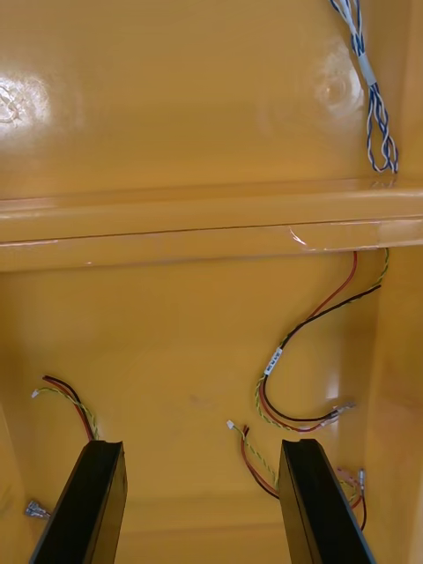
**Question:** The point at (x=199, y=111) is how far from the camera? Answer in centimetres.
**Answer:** 22.0 cm.

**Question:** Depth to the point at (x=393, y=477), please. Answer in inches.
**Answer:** Roughly 10.3 in from the viewpoint.

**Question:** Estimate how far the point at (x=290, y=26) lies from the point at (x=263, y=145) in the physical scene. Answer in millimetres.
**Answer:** Just about 69 mm.

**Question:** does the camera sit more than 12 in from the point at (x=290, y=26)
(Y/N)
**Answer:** N

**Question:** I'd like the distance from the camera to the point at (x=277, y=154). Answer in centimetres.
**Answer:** Somewhere near 22.8 cm.

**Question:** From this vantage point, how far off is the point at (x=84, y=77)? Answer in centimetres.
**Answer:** About 21.2 cm from the camera.

